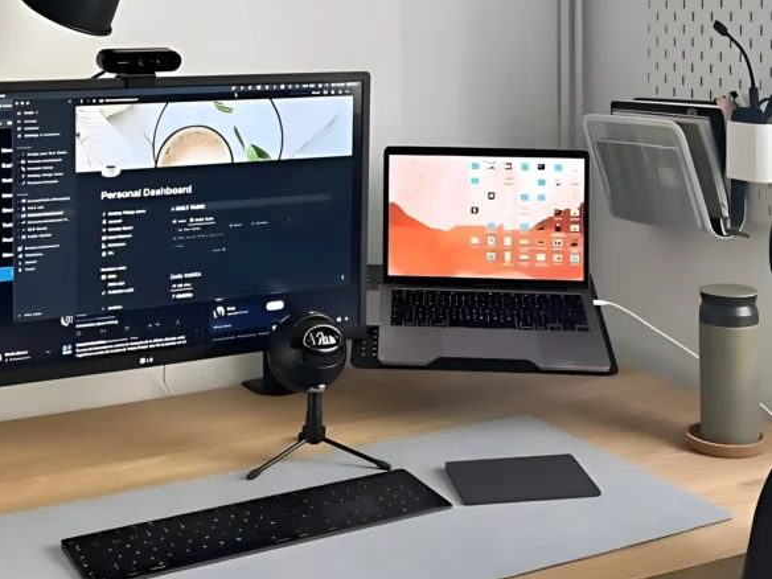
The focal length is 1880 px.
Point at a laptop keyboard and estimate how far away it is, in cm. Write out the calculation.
Pixel: (489, 309)
Endpoints: (393, 307), (586, 312)
Span in the image = sqrt((586 - 393)^2 + (312 - 307)^2) = 193 px
Physical span ≈ 25.2 cm
Distance from the camera = focal length * physical span / span in the image = 1880 * 25.2 / 193 = 245.5 cm
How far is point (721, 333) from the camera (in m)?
2.209
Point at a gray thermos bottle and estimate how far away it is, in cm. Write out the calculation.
Pixel: (729, 365)
Endpoints: (727, 284), (730, 444)
Span in the image = sqrt((730 - 727)^2 + (444 - 284)^2) = 160 px
Physical span ≈ 18.8 cm
Distance from the camera = focal length * physical span / span in the image = 1880 * 18.8 / 160 = 220.9 cm
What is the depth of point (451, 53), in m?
2.669
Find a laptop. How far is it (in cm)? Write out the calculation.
Pixel: (489, 261)
Endpoints: (411, 147), (573, 372)
Span in the image = sqrt((573 - 411)^2 + (372 - 147)^2) = 277 px
Physical span ≈ 37.2 cm
Distance from the camera = focal length * physical span / span in the image = 1880 * 37.2 / 277 = 252.5 cm
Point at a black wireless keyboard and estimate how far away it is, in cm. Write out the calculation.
Pixel: (249, 526)
Endpoints: (73, 561), (438, 493)
Span in the image = sqrt((438 - 73)^2 + (561 - 493)^2) = 371 px
Physical span ≈ 39.1 cm
Distance from the camera = focal length * physical span / span in the image = 1880 * 39.1 / 371 = 198.1 cm
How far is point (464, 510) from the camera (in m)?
2.035
